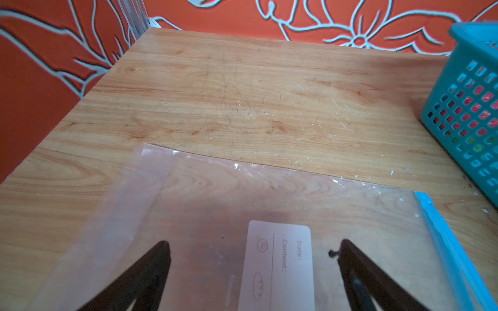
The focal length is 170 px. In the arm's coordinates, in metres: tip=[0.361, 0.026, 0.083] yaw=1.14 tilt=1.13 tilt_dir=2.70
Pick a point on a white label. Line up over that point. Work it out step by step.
White label: at (277, 286)
Spot straight below the gripper: (248, 267)
Offset right in the picture: about 0.025 m
Offset up in the picture: about -0.013 m
Picture right, in the arm's axes = (cos(yaw), sin(yaw)) = (cos(1.14), sin(1.14)) = (0.418, 0.909)
Picture up, in the arm's axes = (-sin(yaw), cos(yaw)) = (-0.909, 0.418)
Move = offset right * picture right + offset up * picture up = 0.025 * (0.418, 0.909) + (-0.013) * (-0.909, 0.418) = (0.022, 0.017) m
Target = tip + move = (0.361, 0.026) + (0.022, 0.017) = (0.383, 0.043) m
Length of the move = sqrt(0.022^2 + 0.017^2) = 0.028 m
Already lined up (within 0.02 m)? 0.028 >= 0.02, so no
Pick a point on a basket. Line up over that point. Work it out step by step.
Basket: at (459, 115)
Spot straight below the gripper: (248, 267)
Offset right in the picture: about 0.250 m
Offset up in the picture: about 0.137 m
Picture right, in the arm's axes = (cos(yaw), sin(yaw)) = (cos(1.14), sin(1.14)) = (0.418, 0.909)
Picture up, in the arm's axes = (-sin(yaw), cos(yaw)) = (-0.909, 0.418)
Move = offset right * picture right + offset up * picture up = 0.250 * (0.418, 0.909) + 0.137 * (-0.909, 0.418) = (-0.020, 0.285) m
Target = tip + move = (0.361, 0.026) + (-0.020, 0.285) = (0.341, 0.311) m
Length of the move = sqrt((-0.020)^2 + 0.285^2) = 0.286 m
Already lined up (within 0.02 m)? 0.286 >= 0.02, so no
